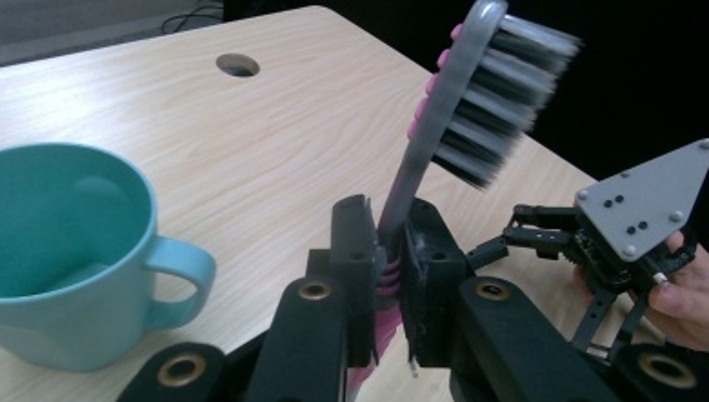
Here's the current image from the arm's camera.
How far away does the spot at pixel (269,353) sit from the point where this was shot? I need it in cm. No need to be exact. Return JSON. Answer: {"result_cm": 6}
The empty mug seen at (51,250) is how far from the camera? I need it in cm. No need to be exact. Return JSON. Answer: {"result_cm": 22}
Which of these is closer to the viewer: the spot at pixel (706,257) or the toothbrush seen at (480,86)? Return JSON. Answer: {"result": "toothbrush seen at (480,86)"}
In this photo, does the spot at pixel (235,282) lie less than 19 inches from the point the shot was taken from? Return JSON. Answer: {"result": true}
